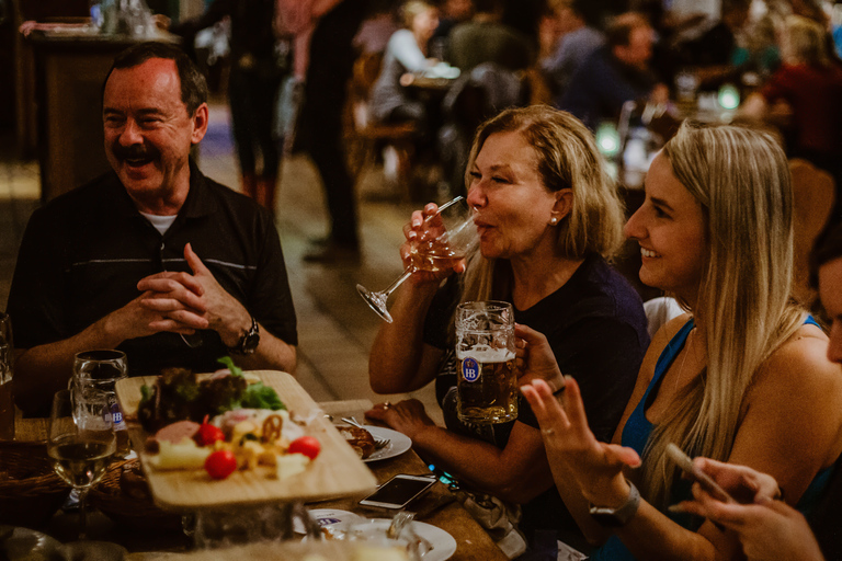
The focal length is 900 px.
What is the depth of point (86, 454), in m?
1.383
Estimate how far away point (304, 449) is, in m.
1.086
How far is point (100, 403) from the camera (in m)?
1.522
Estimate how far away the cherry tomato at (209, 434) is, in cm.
111.9
